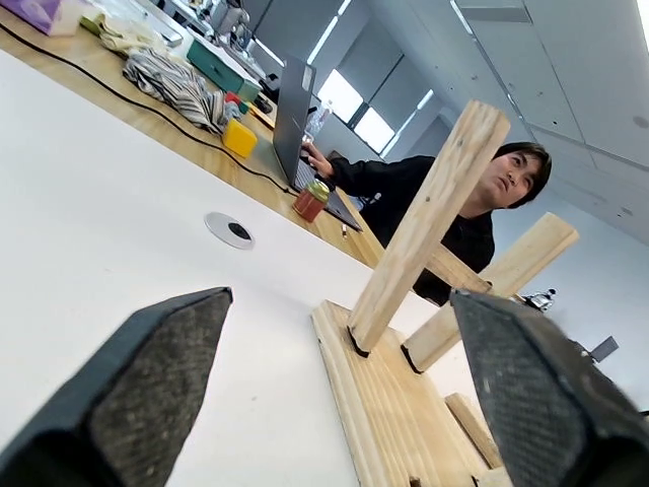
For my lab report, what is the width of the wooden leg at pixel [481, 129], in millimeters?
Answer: Approximately 36mm
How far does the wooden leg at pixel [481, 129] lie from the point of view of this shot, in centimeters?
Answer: Approximately 21.4cm
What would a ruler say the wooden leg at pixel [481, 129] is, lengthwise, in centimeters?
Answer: Approximately 20.7cm
